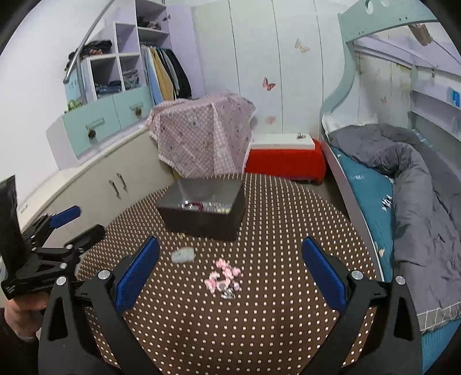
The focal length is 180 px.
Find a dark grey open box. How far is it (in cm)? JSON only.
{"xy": [203, 212], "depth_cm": 27.2}
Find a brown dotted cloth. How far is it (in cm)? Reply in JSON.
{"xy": [274, 317], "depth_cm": 17.8}
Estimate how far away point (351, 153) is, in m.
0.998
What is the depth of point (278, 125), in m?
1.615
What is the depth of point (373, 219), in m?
0.584
